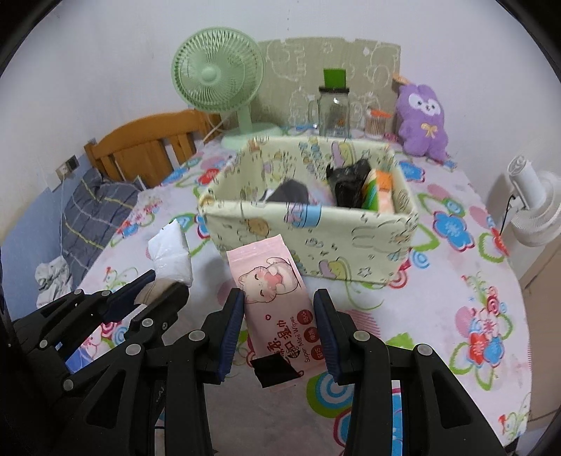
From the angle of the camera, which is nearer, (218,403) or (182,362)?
(182,362)

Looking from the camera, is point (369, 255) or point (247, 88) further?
point (247, 88)

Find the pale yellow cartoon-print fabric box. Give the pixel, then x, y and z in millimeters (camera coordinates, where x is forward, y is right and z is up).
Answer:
(316, 242), at (185, 32, -2)

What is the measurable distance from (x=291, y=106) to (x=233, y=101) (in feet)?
0.745

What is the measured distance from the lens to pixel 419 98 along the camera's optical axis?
361 millimetres

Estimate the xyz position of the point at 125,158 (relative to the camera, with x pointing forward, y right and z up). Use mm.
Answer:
(816, -759, 403)

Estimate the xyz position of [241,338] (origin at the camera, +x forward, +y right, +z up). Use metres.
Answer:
(0.195, -0.036, -0.097)

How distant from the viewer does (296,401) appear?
147 mm

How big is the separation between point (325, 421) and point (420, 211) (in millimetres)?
310

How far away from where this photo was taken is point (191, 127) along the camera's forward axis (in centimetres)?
63.6

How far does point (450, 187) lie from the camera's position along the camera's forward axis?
32.3 centimetres

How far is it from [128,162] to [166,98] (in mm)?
434

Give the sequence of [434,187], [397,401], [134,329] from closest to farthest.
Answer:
[134,329] → [397,401] → [434,187]

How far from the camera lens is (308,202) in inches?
8.50

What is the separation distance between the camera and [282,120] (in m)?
0.594

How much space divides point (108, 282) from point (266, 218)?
28.6cm

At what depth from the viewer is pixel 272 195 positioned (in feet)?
0.732

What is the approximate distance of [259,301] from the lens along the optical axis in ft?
0.391
